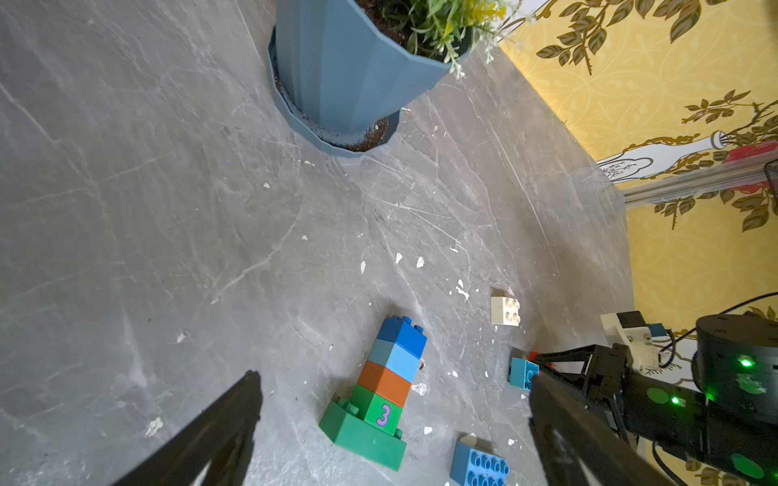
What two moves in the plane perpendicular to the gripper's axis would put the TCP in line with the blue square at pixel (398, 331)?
Right by 0.7 cm and down by 8.8 cm.
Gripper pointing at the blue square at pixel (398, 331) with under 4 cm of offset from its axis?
No.
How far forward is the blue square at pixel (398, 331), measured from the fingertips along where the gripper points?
Around 11.3 cm.
